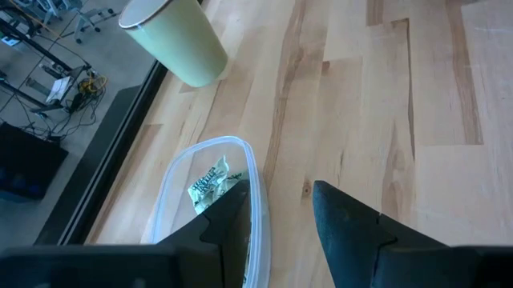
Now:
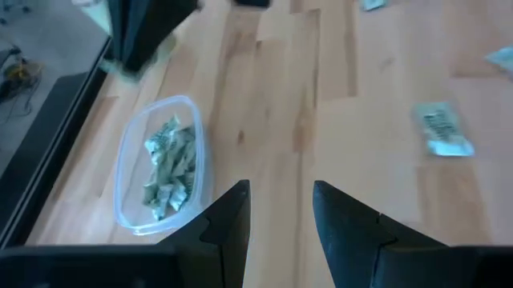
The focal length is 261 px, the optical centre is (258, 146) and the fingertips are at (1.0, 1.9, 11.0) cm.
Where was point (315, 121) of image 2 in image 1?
[414, 175]
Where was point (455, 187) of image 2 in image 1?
out of view
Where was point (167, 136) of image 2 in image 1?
[214, 184]
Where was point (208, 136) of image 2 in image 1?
[264, 185]
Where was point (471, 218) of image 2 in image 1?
out of view
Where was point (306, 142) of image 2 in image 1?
[404, 206]
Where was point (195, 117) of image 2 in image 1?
[249, 159]
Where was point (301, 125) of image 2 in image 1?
[395, 180]
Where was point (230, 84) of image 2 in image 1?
[291, 116]
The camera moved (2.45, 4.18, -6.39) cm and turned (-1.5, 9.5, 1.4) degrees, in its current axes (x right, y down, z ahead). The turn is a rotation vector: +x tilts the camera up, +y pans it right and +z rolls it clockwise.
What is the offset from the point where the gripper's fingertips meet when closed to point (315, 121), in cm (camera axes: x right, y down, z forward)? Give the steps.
In image 1: (414, 175)
Lens distortion: small
Without the rotation = (414, 175) rotated by (1.5, -9.5, -1.4) degrees = (360, 163)
Parallax in x = 360 − 315 = 45 px
Pixels from centre = 360 − 258 = 102 px
Depth = (focal length × move right − pixels from centre × move ahead) / parallax = (261 × 2.45 − 102 × (-6.39)) / 45 = (639.45 − (-651.78)) / 45 = 1291.23 / 45 = 28.7 cm
Right of the camera = (x − centre x) × depth / focal length = (315 − 258) × 28.7 / 261 = 6.3 cm
Down from the camera = (y − centre y) × depth / focal length = (121 − 146) × 28.7 / 261 = -2.7 cm
From the fingertips = (right, down, depth) − fingertips = (6.3, -2.7, 28.7) − (1.0, 1.9, 11.0) = (5.3, -4.6, 17.7) cm
Between the fingers? no
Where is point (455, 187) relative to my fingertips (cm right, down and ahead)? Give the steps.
In image 1: out of view, so can't triangulate
Depth by eye ≈ 20.8 cm
Right of the camera ≈ 15.9 cm
Down from the camera ≈ 3.3 cm
From the fingertips = (right, down, depth) − fingertips = (15.9, 3.3, 20.8) − (1.0, 1.9, 11.0) = (14.9, 1.4, 9.8) cm
Between the fingers? no
